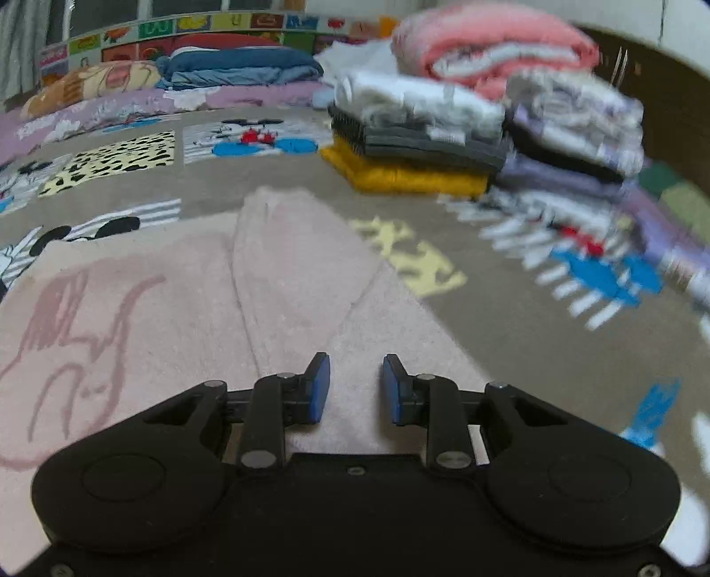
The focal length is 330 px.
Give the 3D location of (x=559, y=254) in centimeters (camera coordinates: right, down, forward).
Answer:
(23.2, -3.6, 32.9)

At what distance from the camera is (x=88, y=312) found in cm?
16.5

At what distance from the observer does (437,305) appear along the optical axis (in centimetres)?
23.9

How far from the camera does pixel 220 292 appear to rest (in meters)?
0.199

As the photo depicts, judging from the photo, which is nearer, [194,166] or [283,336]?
[283,336]

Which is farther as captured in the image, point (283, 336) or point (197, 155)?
point (197, 155)

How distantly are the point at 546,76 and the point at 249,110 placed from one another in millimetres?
782

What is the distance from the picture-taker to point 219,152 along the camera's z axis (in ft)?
1.555

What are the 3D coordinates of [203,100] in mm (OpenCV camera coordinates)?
(-476, -578, 833)

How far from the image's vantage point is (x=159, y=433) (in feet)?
0.202

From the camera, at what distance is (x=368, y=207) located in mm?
355

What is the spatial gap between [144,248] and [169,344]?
0.118 m

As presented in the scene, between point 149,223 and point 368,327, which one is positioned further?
point 149,223

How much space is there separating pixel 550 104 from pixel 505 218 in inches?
7.72

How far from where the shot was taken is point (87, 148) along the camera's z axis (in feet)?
1.791

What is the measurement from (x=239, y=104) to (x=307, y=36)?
69.8 cm

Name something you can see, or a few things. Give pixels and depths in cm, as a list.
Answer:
- bed (275, 178): 39.6 cm

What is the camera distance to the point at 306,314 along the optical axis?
18.9 cm
